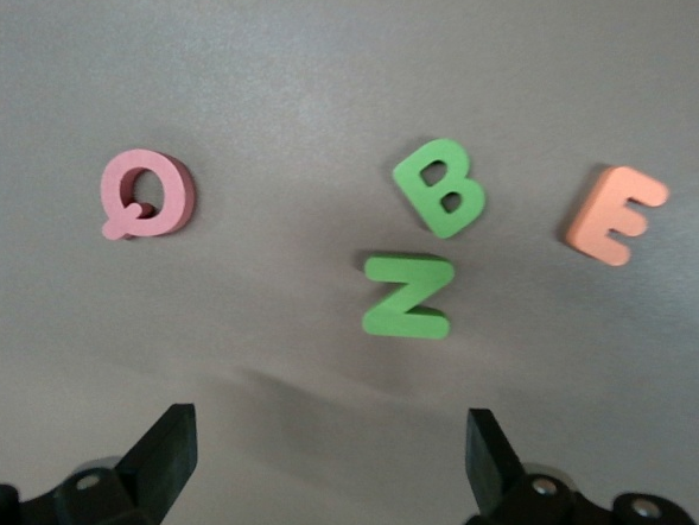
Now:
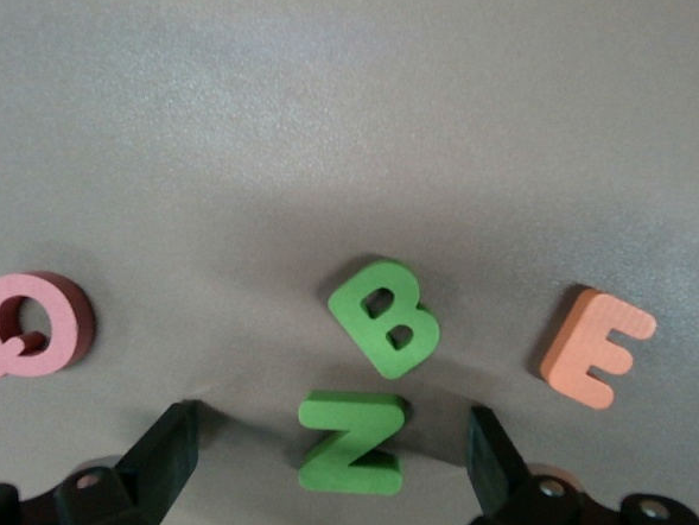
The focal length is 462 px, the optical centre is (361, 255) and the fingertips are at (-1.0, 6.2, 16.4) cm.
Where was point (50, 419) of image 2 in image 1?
[156, 278]
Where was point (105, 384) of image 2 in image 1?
[203, 247]
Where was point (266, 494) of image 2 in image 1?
[334, 339]
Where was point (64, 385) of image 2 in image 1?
[170, 247]
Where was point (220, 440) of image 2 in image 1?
[298, 292]
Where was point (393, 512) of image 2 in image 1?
[439, 355]
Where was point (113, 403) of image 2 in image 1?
[209, 264]
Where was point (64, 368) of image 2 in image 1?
[172, 231]
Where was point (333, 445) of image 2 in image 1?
[393, 295]
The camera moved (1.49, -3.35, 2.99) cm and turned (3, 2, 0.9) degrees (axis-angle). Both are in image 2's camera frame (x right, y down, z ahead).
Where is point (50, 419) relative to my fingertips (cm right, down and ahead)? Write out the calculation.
In image 1: (156, 278)
Lens distortion: small
Without the rotation = (156, 278) rotated by (-3, -2, -0.9) degrees = (136, 306)
Parallax in y = 306 - 419 = -113 px
Pixels from centre = 306 - 255 = 51 px
Depth = (focal length × move down - pixels from centre × move ahead) / parallax = (462 × (-3.35) - 51 × 2.99) / (-113) = (-1547.7 - 152.49) / (-113) = -1700.19 / (-113) = 15.0 cm
Right of the camera = (x - centre x) × depth / focal length = (50 - 361) × 15.0 / 462 = -10.1 cm
Down from the camera = (y - centre y) × depth / focal length = (419 - 255) × 15.0 / 462 = 5.3 cm
From the fingertips = (right, down, depth) - fingertips = (-10.1, 5.3, 15.0) - (-1.0, 6.2, 16.4) = (-9.1, -0.9, -1.4) cm
Between the fingers? no
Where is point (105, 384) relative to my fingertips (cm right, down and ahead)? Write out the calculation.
In image 1: (203, 247)
Lens distortion: small
Without the rotation = (203, 247) rotated by (-3, -2, -0.9) degrees = (185, 274)
Parallax in y = 274 - 384 = -110 px
Pixels from centre = 274 - 255 = 19 px
Depth = (focal length × move down - pixels from centre × move ahead) / parallax = (462 × (-3.35) - 19 × 2.99) / (-110) = (-1547.7 - 56.81) / (-110) = -1604.51 / (-110) = 14.6 cm
Right of the camera = (x - centre x) × depth / focal length = (105 - 361) × 14.6 / 462 = -8.1 cm
Down from the camera = (y - centre y) × depth / focal length = (384 - 255) × 14.6 / 462 = 4.1 cm
From the fingertips = (right, down, depth) - fingertips = (-8.1, 4.1, 14.6) - (-1.0, 6.2, 16.4) = (-7.1, -2.1, -1.8) cm
Between the fingers? no
